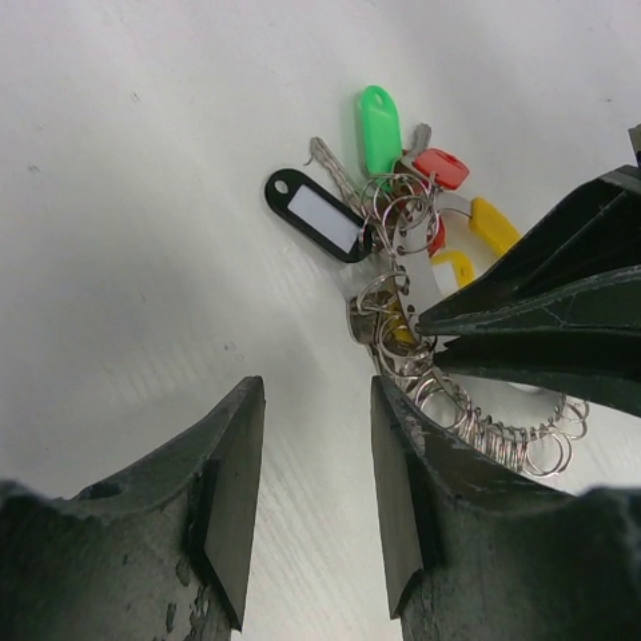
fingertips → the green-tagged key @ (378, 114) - 12.9 centimetres.
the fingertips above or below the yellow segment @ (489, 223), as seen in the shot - Below.
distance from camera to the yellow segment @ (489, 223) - 23.7 centimetres.
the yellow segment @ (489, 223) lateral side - Right.
